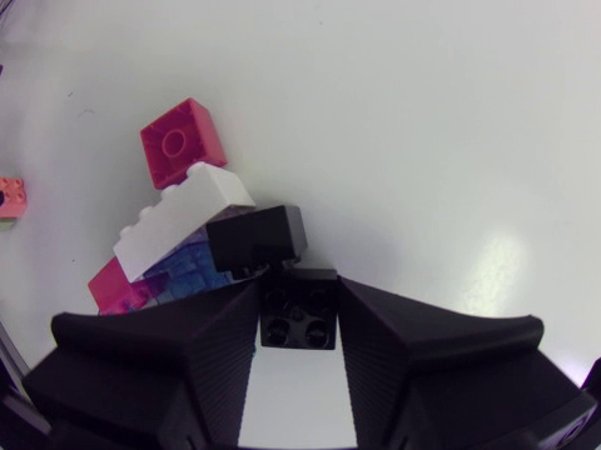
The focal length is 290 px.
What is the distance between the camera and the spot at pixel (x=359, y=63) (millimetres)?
The spot at pixel (x=359, y=63) sits 122 millimetres from the camera.
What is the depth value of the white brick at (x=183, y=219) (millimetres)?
In camera coordinates, the white brick at (x=183, y=219) has a depth of 106 millimetres.
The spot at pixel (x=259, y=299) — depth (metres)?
The estimated depth of the spot at pixel (x=259, y=299) from the camera is 0.111 metres.
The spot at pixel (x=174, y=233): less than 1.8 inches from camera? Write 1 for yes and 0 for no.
0
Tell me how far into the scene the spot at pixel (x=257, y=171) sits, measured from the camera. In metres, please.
The spot at pixel (x=257, y=171) sits 0.132 metres from the camera.
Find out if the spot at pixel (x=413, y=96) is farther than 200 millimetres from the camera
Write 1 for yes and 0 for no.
0
